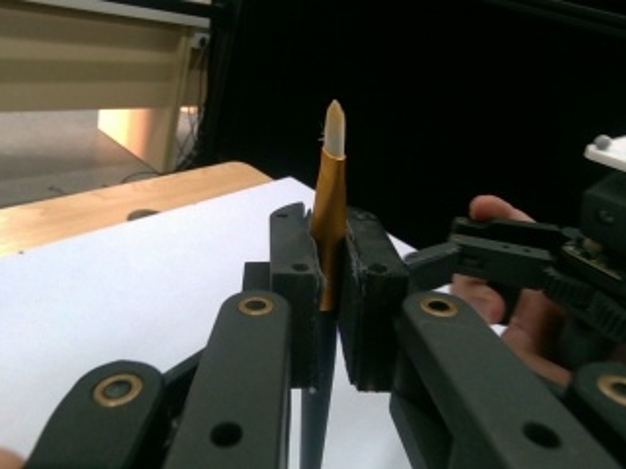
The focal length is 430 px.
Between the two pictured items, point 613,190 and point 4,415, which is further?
point 4,415

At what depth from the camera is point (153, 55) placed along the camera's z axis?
1610 millimetres

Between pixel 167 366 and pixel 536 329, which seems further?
pixel 167 366

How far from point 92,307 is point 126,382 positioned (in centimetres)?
30.2

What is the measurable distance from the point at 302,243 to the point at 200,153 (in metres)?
1.562

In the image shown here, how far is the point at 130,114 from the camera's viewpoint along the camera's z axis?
1966 millimetres

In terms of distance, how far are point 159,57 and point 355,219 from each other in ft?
5.867

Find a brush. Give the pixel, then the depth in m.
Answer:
(329, 208), 0.095 m

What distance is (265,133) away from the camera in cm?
146.3

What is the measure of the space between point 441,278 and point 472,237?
36mm

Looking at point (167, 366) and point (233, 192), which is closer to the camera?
point (167, 366)

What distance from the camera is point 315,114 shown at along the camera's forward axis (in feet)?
4.364

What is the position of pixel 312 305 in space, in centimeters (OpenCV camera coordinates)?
(0.0, 1.4, 8.2)

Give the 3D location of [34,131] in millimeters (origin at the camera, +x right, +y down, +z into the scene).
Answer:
(-1347, -497, 1934)

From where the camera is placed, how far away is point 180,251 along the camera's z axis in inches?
16.33

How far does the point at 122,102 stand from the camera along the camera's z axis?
1611 mm

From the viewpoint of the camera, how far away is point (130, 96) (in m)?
1.622

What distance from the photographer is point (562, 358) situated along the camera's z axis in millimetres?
233
